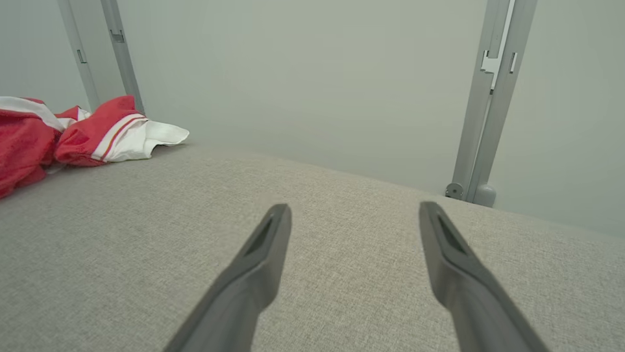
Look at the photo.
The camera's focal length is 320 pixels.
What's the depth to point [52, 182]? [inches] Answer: 15.7 inches
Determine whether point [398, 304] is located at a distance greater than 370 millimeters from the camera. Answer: No
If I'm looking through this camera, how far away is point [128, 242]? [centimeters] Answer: 27.8 centimeters
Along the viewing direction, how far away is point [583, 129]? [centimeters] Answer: 47.2 centimeters
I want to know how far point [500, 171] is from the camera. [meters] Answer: 0.555 meters
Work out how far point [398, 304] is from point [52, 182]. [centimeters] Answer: 41.9 centimeters
